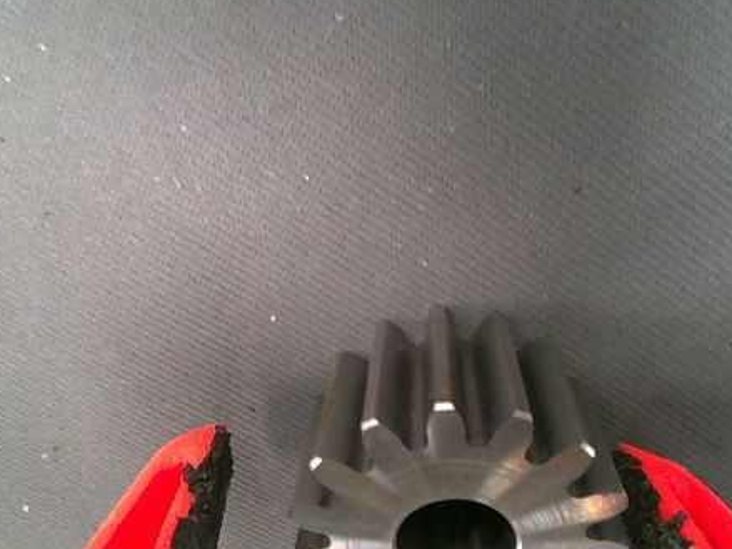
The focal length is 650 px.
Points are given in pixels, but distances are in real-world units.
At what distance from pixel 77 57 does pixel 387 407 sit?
0.186 feet

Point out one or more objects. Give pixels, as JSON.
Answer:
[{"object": "gear", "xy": [457, 499]}]

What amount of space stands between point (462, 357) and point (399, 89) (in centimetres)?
3.6

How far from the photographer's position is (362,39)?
7.6 cm

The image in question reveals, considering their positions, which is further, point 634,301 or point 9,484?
point 9,484

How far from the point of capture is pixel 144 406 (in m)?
0.100

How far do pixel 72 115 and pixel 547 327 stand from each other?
68mm

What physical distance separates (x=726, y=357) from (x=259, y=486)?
0.074 metres

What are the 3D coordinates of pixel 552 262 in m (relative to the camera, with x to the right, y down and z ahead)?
(0.025, -0.002, 0.086)

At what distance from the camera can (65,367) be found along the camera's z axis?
0.098m

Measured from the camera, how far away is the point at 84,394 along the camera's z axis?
0.328ft

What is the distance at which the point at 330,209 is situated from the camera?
85 millimetres

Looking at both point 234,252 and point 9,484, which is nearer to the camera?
point 234,252

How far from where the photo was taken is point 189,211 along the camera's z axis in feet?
0.283

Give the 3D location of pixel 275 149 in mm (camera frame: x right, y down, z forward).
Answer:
(-11, -16, 82)

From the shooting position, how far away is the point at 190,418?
101 mm

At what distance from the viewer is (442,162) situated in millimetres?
82
